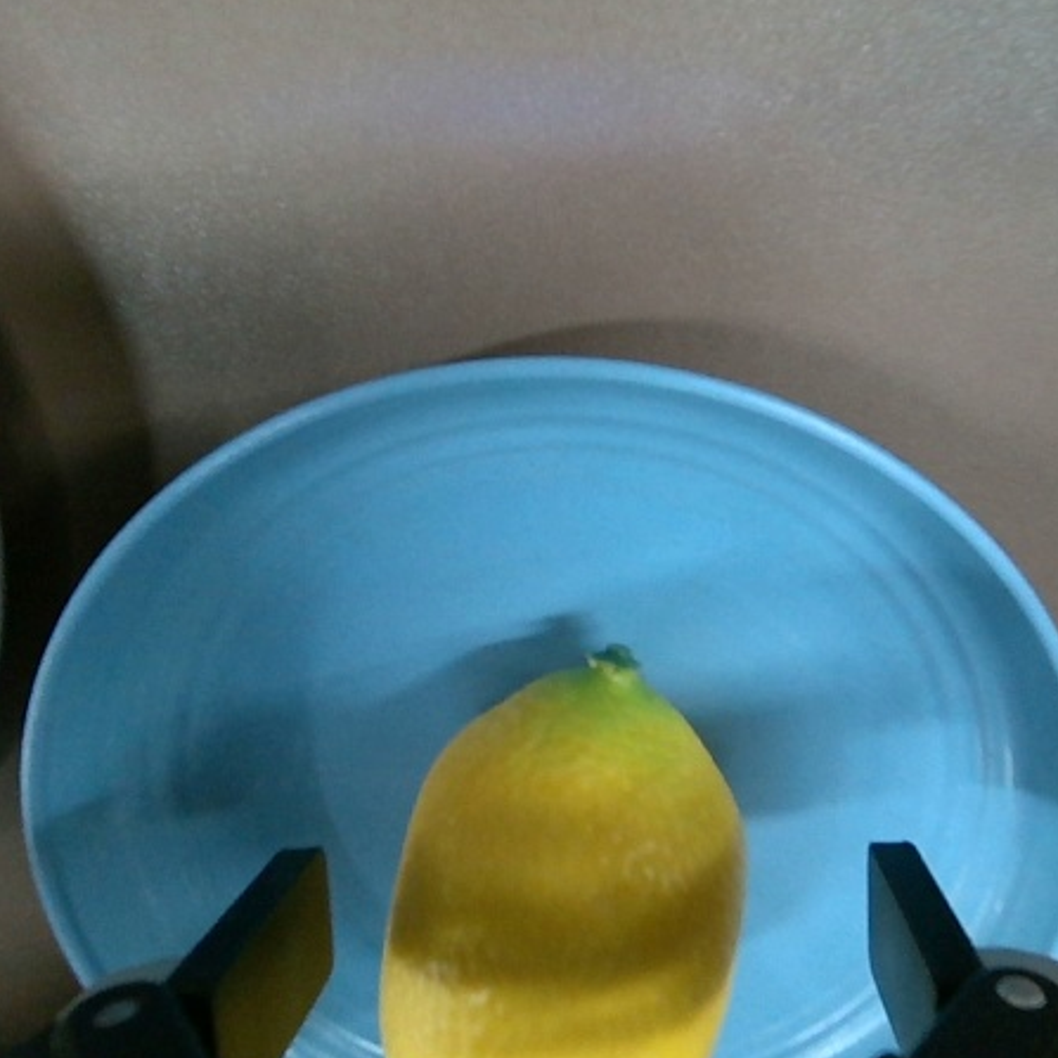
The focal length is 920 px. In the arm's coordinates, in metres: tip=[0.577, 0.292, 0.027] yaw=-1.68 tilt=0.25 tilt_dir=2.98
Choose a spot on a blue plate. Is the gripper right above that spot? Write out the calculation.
Blue plate: pixel (798, 566)
Spot straight below the gripper: (601, 857)
Gap right in the picture ≈ 0.036 m
Gap up in the picture ≈ 0.048 m
Picture right, in the arm's axes = (cos(yaw), sin(yaw)) = (cos(-1.68), sin(-1.68)) = (-0.109, -0.994)
Picture up, in the arm's axes = (-sin(yaw), cos(yaw)) = (0.994, -0.109)
Move = gap right × picture right + gap up × picture up = 0.036 × (-0.109, -0.994) + 0.048 × (0.994, -0.109) = (0.044, -0.041) m
New position = tip + move = (0.577, 0.292) + (0.044, -0.041) = (0.621, 0.251) m
Distance to move = √(0.044² + (-0.041)²) = 0.060 m
Lined up (within 0.02 m)? 0.060 ≥ 0.02, so no
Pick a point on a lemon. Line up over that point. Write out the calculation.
Lemon: pixel (566, 876)
Spot straight below the gripper: (601, 857)
Gap right in the picture ≈ -0.004 m
Gap up in the picture ≈ 0.017 m (measured in the arm's xy plane; from this camera angle, the point appears below the landing spot)
Picture right, in the arm's axes = (cos(yaw), sin(yaw)) = (cos(-1.68), sin(-1.68)) = (-0.109, -0.994)
Picture up, in the arm's axes = (-sin(yaw), cos(yaw)) = (0.994, -0.109)
Move = gap right × picture right + gap up × picture up = -0.004 × (-0.109, -0.994) + 0.017 × (0.994, -0.109) = (0.017, 0.002) m
New position = tip + move = (0.577, 0.292) + (0.017, 0.002) = (0.594, 0.294) m
Distance to move = √(0.017² + 0.002²) = 0.017 m
Lined up to begin with (within 0.02 m)? 0.017 < 0.02, so yes
